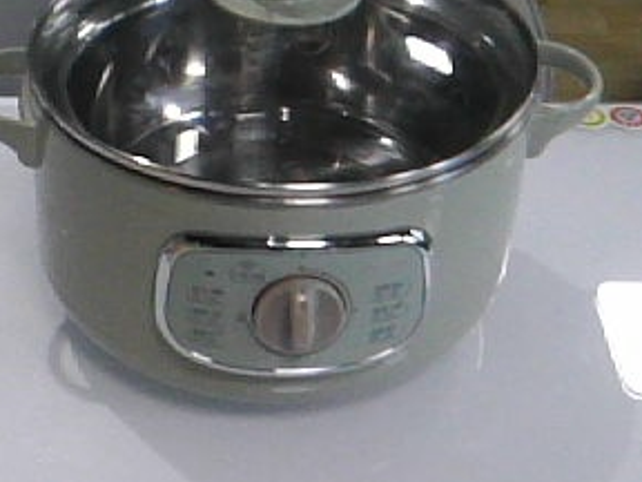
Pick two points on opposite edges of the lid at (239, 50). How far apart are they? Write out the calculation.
Physical size ≈ 23.3 cm
Endpoints: (33, 31), (533, 78)
Size in pixels = √((533 − 33)² + (78 − 31)²) = 502 px
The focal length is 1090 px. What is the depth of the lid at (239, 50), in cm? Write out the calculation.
Depth = focal length × physical size / size in pixels = 1090 × 23.3 / 502 = 50.6 cm
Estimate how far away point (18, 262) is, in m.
0.627
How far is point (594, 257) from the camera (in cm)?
63.2
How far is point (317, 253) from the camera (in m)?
0.448
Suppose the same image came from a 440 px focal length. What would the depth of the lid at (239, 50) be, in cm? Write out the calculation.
Depth = focal length × physical size / size in pixels = 440 × 23.3 / 502 = 20.4 cm
